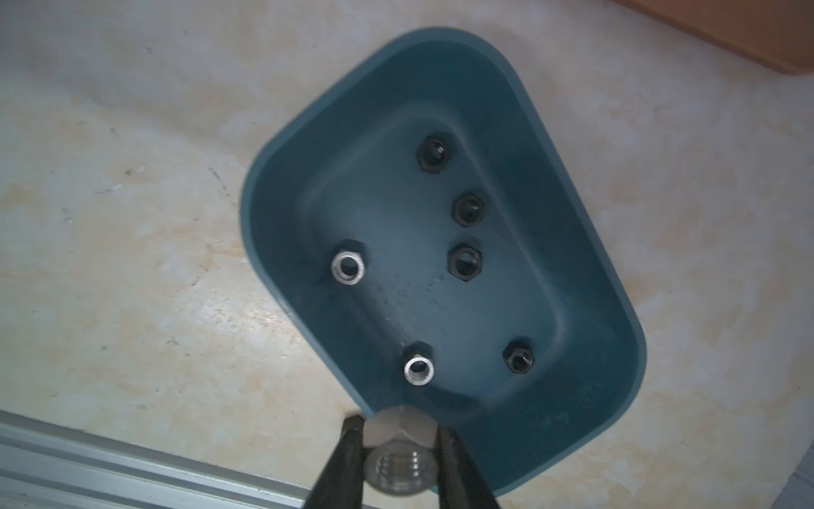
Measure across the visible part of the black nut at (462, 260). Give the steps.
Real span ≈ 2.8 cm
Opposite edges: (449, 252), (480, 272)
Apparent span = √((480 - 449)² + (272 - 252)²) = 37 px
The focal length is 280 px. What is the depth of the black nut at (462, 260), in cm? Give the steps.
Distance = focal length × real span / apparent span = 280 × 2.8 / 37 = 21.2 cm
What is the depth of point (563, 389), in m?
0.215
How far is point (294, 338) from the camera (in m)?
0.232
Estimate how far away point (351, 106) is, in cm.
15.3
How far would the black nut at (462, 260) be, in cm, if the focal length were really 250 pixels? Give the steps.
Distance = focal length × real span / apparent span = 250 × 2.8 / 37 = 18.9 cm
